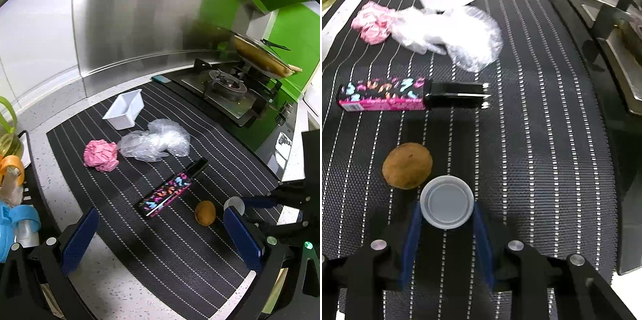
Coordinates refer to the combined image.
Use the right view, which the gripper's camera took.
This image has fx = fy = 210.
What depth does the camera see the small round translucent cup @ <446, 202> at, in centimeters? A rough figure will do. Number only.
12

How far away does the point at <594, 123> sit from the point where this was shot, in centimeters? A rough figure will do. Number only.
17

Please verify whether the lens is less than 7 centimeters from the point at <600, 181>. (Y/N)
N.

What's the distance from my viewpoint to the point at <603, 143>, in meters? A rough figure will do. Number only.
0.16

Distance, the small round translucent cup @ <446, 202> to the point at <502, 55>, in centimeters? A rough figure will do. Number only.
15

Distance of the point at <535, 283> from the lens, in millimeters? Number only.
60

